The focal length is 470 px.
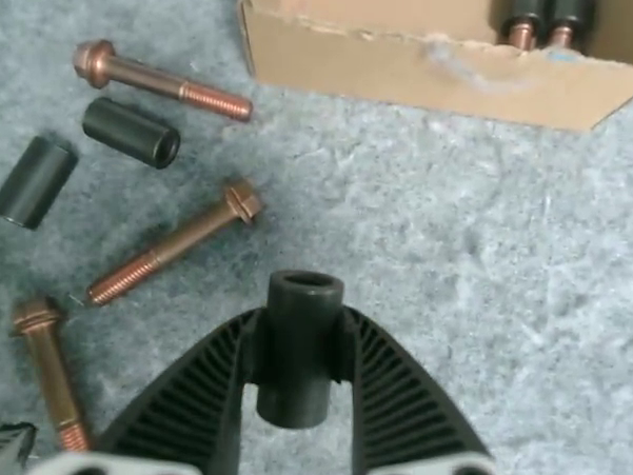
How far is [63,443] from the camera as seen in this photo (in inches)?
6.81

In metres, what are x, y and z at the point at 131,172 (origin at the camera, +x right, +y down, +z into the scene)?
(-0.078, -0.028, 0.202)

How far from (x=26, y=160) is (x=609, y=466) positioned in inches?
10.02

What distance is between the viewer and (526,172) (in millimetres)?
208

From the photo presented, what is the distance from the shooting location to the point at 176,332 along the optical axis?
0.188 m

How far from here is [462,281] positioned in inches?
7.71

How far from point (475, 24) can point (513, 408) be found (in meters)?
0.170

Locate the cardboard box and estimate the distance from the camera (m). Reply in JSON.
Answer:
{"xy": [417, 78], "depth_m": 0.190}

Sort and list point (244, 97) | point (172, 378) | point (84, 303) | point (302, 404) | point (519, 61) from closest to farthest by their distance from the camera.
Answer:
point (172, 378) < point (302, 404) < point (519, 61) < point (84, 303) < point (244, 97)

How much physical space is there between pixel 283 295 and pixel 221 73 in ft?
0.436

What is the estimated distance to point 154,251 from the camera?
0.614ft

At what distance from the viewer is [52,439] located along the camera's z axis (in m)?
0.178

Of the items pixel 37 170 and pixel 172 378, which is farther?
pixel 37 170

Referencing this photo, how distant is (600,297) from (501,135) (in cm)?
8.0

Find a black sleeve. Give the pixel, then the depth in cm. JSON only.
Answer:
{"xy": [307, 290], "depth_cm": 12.0}

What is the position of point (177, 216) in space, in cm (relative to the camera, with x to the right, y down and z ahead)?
(-5.8, -0.9, 19.8)

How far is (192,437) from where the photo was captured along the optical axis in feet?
0.273

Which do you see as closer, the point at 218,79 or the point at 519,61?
the point at 519,61

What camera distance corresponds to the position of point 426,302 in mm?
193
